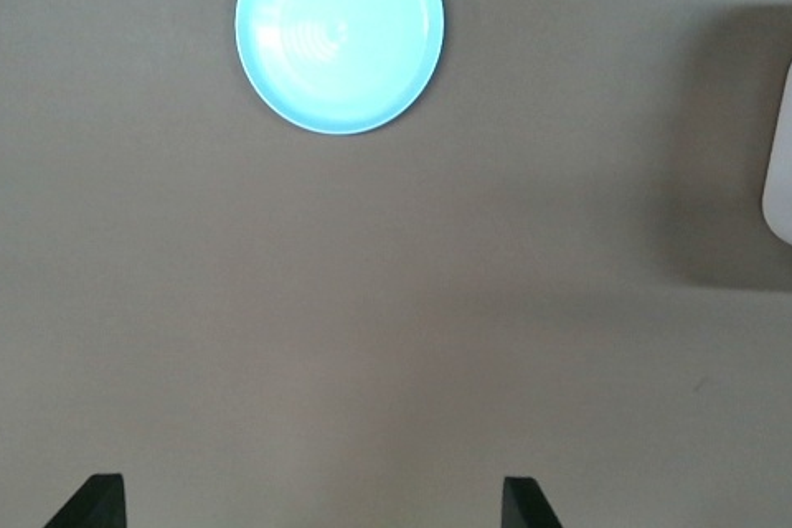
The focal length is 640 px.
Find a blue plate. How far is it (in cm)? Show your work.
Pixel: (339, 15)
Opposite edges: (236, 23), (443, 23)
Size in the image = 443 − 236 = 207 px
Actual size ≈ 18.4 cm
Distance from the camera = focal length × actual size ÷ size in the image = 640 × 18.4 ÷ 207 = 56.9 cm
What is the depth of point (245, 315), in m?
0.661
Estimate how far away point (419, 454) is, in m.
0.689
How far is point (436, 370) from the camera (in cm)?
66.2
